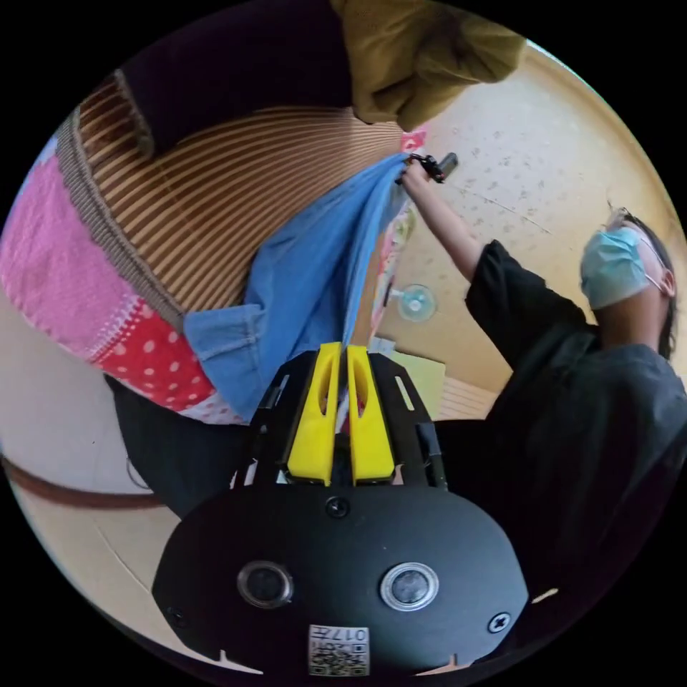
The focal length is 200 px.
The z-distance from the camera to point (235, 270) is 17.3 cm.
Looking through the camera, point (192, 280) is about 13.0 cm away.
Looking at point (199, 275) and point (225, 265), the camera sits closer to point (199, 275).
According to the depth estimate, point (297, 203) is 21.5 cm from the camera.
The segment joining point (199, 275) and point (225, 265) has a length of 3.2 cm.
